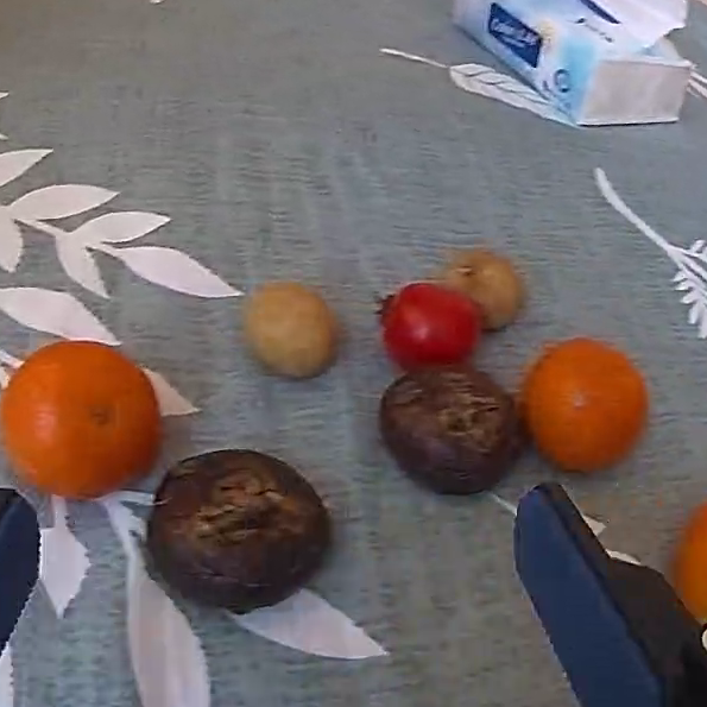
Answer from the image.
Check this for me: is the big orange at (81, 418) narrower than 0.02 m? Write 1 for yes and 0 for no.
0

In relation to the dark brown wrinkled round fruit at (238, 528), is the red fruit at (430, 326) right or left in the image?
right

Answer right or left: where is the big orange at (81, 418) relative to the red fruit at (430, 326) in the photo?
left

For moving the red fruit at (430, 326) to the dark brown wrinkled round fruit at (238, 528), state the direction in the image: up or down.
down

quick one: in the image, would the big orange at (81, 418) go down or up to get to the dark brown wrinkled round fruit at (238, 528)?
down

